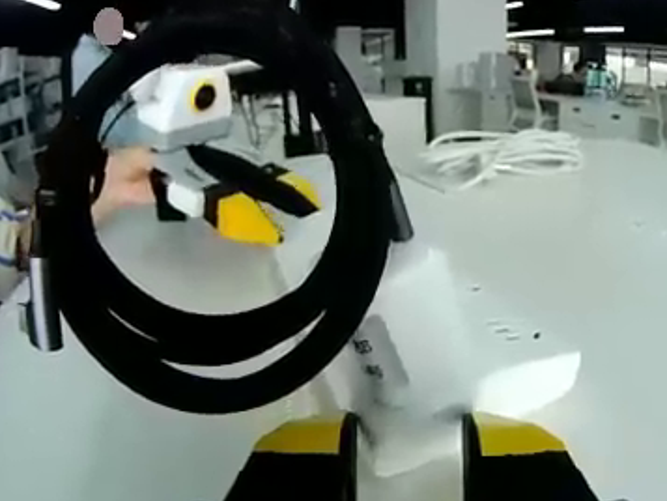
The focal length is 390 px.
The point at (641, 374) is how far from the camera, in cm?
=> 14.0 cm from the camera.
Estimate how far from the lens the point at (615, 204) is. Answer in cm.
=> About 36.4 cm.
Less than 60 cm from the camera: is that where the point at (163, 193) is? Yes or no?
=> Yes.
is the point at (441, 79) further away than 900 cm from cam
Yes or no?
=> No.
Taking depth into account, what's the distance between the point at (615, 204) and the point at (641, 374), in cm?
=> They're about 30.4 cm apart.
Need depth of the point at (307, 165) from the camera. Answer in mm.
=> That's 609 mm.
